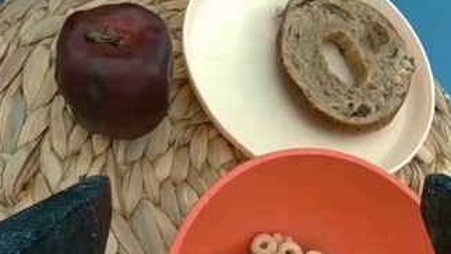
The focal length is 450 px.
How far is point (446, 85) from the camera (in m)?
0.377
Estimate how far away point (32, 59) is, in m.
0.267
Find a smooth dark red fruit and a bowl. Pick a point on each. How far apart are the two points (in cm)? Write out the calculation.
Smooth dark red fruit: pixel (115, 46), depth ≈ 20.8 cm
Bowl: pixel (313, 196), depth ≈ 23.5 cm
Gap across the image ≈ 12.1 cm
Depth gap = 23.5 - 20.8 = 2.7 cm
Straight-line distance = √(gap across the image² + depth gap²) = √(12.1² + 2.7²) = 12.4 cm
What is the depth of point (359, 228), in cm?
24.2
